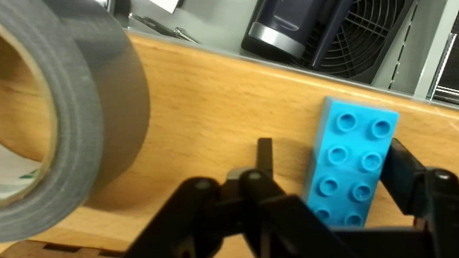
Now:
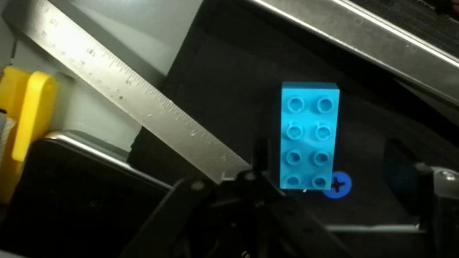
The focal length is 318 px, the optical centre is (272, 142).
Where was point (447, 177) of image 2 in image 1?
on the gripper
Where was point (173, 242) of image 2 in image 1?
on the gripper
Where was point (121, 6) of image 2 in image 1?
out of view
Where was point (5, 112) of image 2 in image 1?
out of view
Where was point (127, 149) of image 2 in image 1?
out of view
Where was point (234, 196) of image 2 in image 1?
on the gripper
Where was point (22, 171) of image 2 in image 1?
out of view
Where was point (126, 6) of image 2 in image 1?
out of view
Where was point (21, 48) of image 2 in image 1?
out of view
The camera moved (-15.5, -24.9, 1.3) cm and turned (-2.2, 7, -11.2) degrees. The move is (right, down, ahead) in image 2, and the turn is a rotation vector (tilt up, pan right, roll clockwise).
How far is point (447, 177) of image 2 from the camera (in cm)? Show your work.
In image 1: it moves with the camera, so can't triangulate
Depth by eye: about 12.4 cm
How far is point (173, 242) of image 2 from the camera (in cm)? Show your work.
In image 1: it moves with the camera, so can't triangulate
Depth by eye: about 8.6 cm
